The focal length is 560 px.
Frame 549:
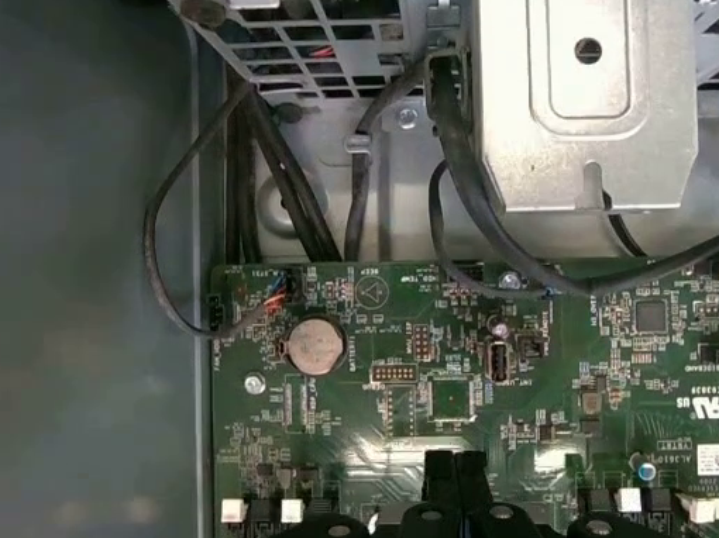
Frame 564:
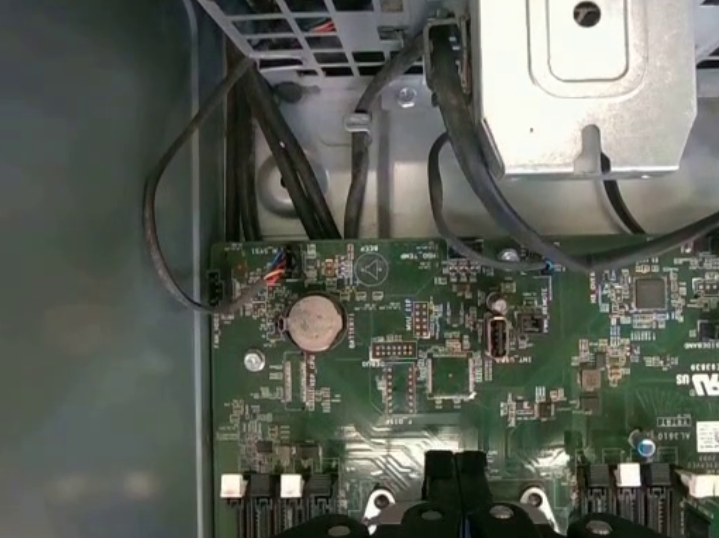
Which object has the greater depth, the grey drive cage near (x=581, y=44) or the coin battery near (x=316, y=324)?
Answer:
coin battery
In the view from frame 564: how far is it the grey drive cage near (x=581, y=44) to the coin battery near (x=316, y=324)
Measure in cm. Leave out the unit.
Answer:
12.7
